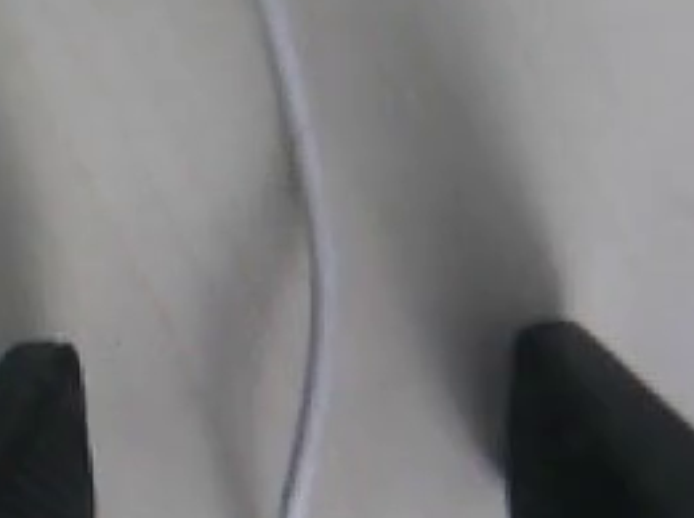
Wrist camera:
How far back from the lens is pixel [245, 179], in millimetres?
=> 125 mm
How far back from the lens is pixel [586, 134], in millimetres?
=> 121 mm
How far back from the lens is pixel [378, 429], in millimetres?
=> 132 mm
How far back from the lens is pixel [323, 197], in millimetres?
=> 125 mm
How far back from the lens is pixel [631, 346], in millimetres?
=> 127 mm
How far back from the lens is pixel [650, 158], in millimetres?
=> 121 mm
